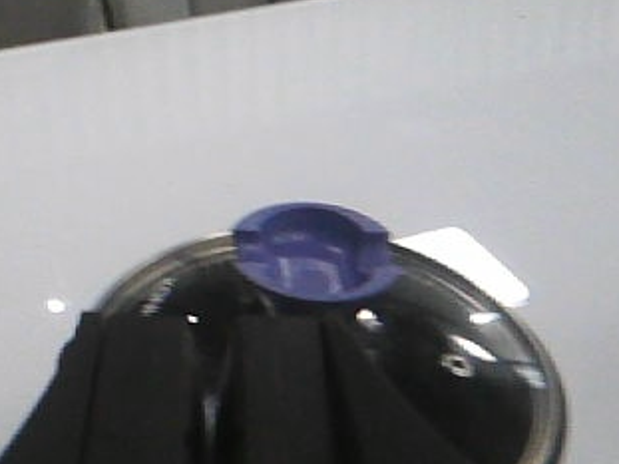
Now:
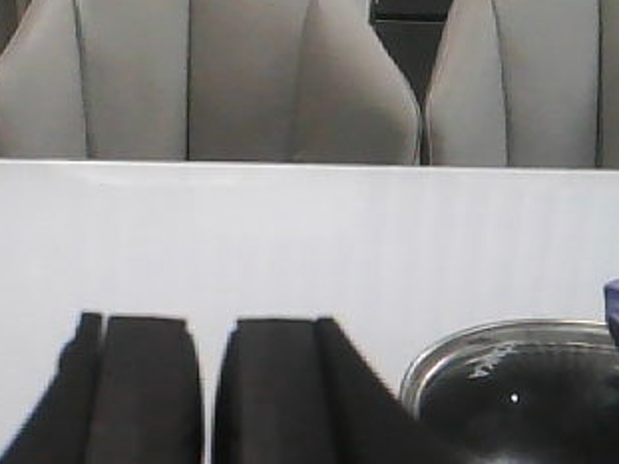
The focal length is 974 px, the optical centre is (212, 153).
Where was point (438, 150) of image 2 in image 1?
[120, 0]
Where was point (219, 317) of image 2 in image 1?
out of view
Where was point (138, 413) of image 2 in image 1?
on the gripper
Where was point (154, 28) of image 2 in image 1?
out of view
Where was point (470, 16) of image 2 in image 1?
out of view
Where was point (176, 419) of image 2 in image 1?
on the gripper
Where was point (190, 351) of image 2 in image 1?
on the gripper
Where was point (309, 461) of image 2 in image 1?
on the gripper
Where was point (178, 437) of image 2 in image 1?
on the gripper
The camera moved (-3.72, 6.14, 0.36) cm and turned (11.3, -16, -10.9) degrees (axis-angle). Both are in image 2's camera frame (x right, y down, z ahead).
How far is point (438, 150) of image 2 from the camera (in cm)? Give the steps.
Same point in image 1: (120, 0)
Lens distortion: small
Corrected for the turn = (120, 0) rotated by (-11.3, 16, 10.9) degrees = (406, 204)
Disparity in y = 204 − 150 = 54 px
Pixels from centre = 204 − 153 = 51 px
Depth = (focal length × move down − pixels from centre × move ahead) ÷ disparity = (974 × 6.14 − 51 × 0.36) ÷ 54 = (5980.36 − 18.36) ÷ 54 = 5962 ÷ 54 = 110.4 cm
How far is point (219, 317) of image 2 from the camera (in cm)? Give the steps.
Same point in image 1: out of view, so can't triangulate
Depth by eye ≈ 59.6 cm
